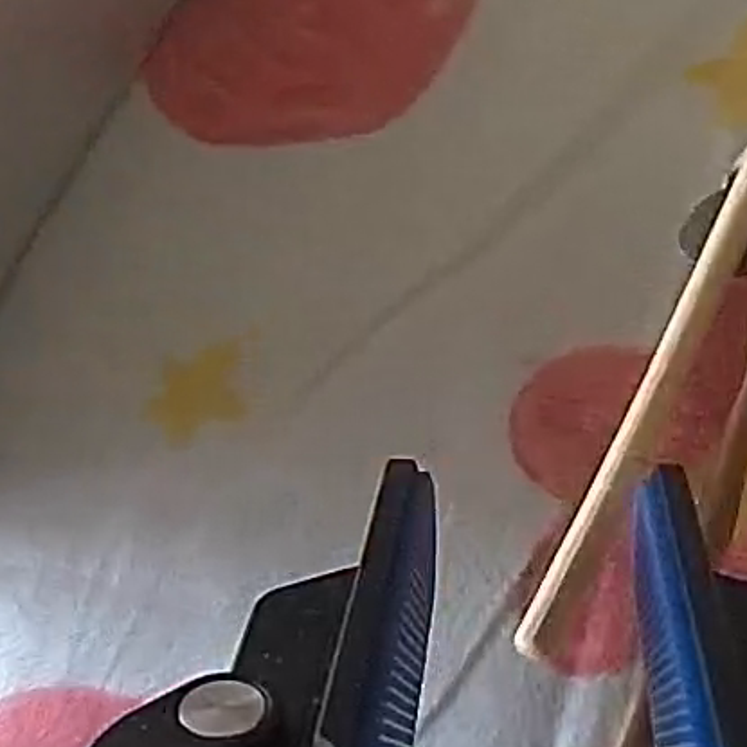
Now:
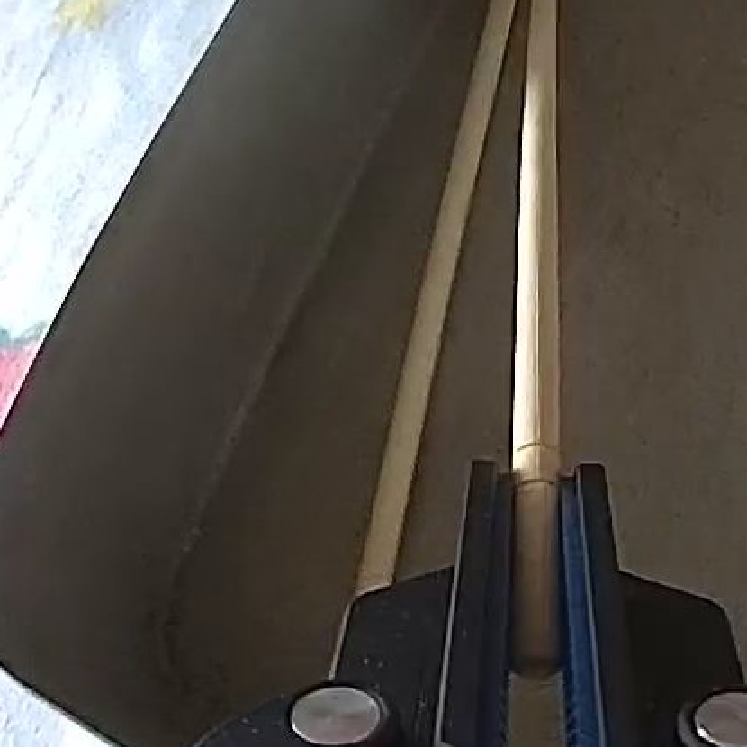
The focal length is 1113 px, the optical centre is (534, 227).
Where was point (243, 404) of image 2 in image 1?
out of view
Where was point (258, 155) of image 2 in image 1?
out of view
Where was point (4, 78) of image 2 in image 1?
out of view
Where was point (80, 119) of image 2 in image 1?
out of view
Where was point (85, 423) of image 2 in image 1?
out of view
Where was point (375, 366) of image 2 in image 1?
out of view
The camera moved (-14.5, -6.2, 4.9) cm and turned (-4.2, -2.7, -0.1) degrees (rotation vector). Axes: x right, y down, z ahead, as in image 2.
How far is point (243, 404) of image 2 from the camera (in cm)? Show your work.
In image 1: out of view, so can't triangulate
Depth by eye ~ 21.1 cm
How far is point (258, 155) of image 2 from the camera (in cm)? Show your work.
In image 1: out of view, so can't triangulate
Depth by eye ~ 20.3 cm
